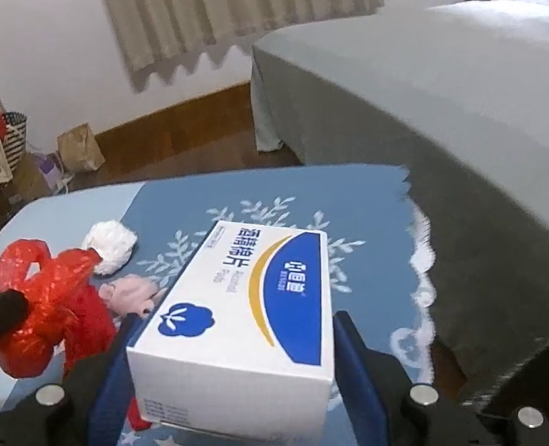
What's the distance from my viewpoint to the spot at x=407, y=284?
Approx. 28.9 cm
Is the spot at x=148, y=116 further away from the camera than the spot at x=19, y=352? (yes/no)
Yes
What's the camera's distance to the spot at x=309, y=312?
Approx. 11.5 cm
What's the distance between the spot at x=407, y=284 and the spot at x=356, y=316?
Approx. 5.4 cm
